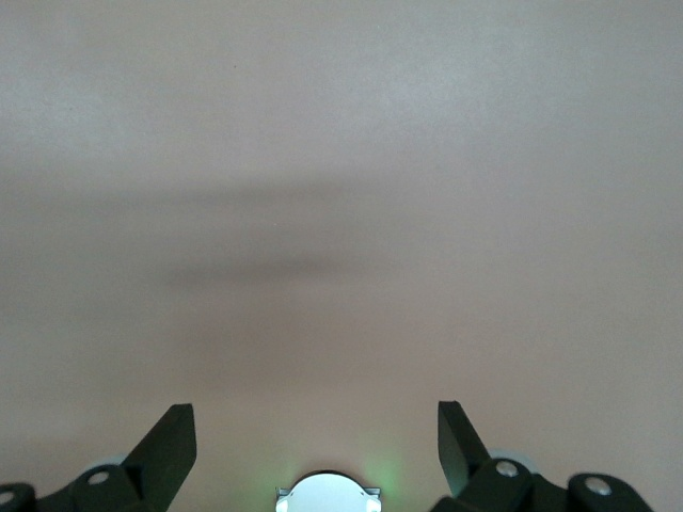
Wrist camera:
Comparing the point at (x=282, y=393) with the point at (x=596, y=206), the nearer to the camera is the point at (x=596, y=206).
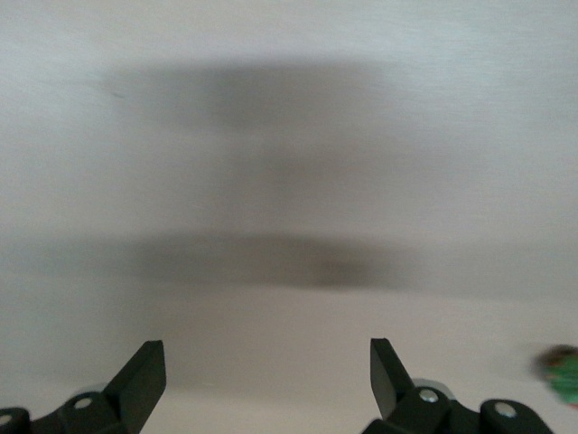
Comparing the point at (x=88, y=262) with the point at (x=190, y=174), the nearer to the camera is the point at (x=190, y=174).
